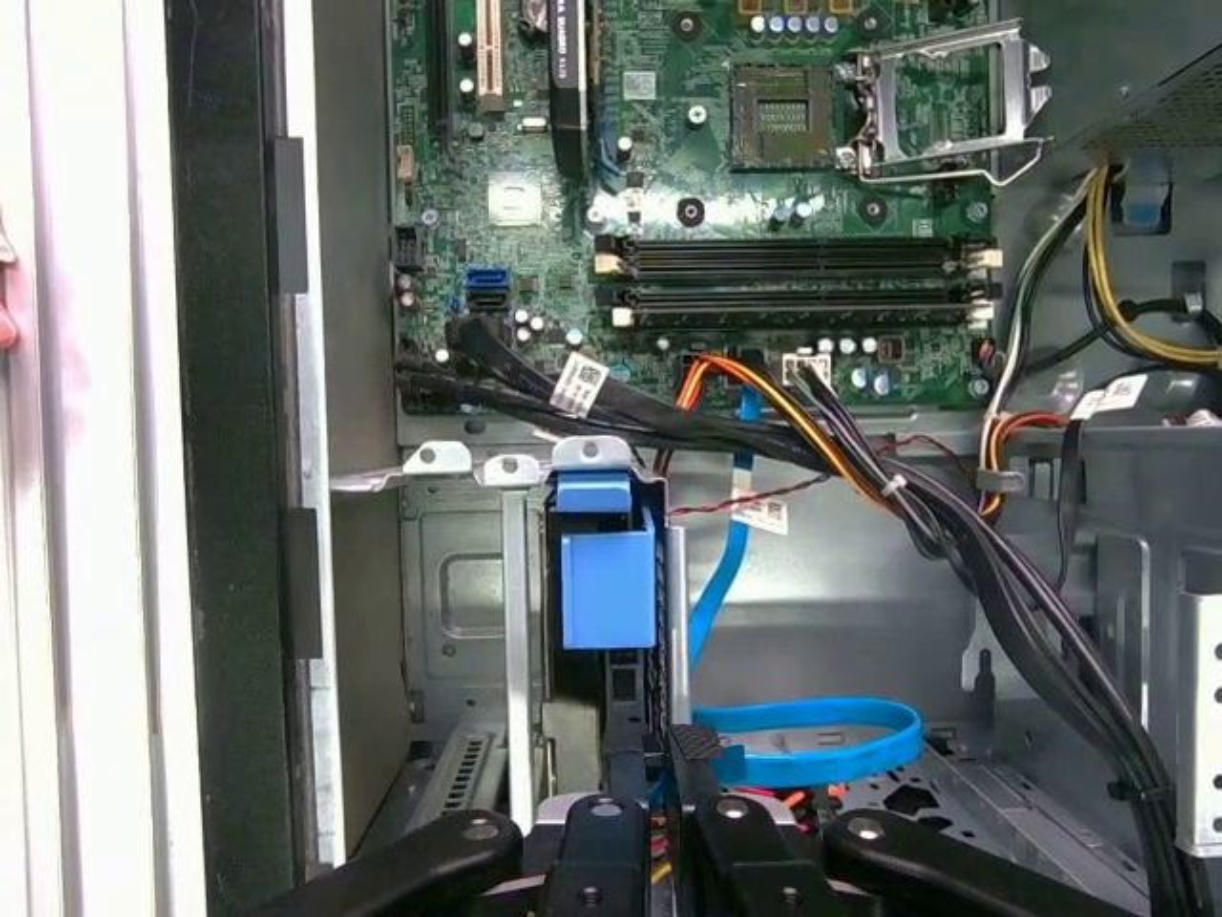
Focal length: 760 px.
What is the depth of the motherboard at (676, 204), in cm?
31.1
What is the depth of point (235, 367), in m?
0.151
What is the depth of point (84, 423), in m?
0.325
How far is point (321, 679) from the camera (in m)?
0.160
